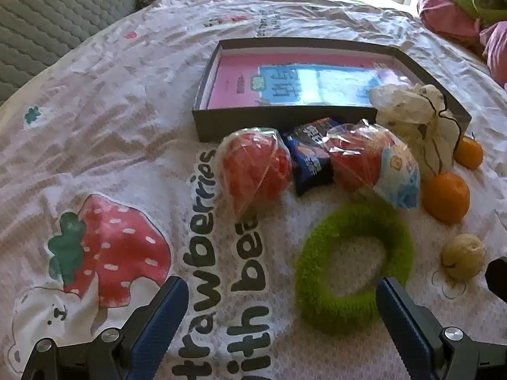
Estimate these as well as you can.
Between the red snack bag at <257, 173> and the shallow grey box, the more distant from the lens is the shallow grey box.
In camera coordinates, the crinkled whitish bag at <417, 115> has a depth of 7.3 inches.
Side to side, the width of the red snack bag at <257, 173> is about 1.8 inches.
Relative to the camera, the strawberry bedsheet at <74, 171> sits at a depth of 8.1 inches.
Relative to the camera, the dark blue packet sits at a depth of 7.8 inches.
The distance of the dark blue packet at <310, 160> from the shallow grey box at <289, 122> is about 2.2 inches.
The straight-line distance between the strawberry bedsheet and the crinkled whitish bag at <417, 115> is 12.7 inches.
